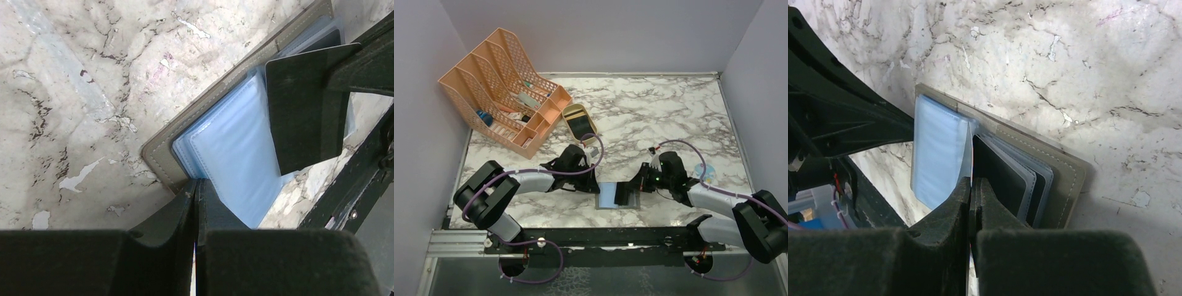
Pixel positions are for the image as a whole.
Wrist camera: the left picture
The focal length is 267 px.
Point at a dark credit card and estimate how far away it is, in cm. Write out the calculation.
Location: (301, 114)
Edges: (268, 115), (346, 106)
Size in pixels = √((346 − 268)² + (115 − 106)²) = 79 px
Real size ≈ 5.3 cm
Distance = focal length × real size ÷ size in pixels = 267 × 5.3 ÷ 79 = 17.9 cm
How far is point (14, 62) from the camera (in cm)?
9.1
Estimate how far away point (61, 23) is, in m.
0.096
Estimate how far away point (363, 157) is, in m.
0.301
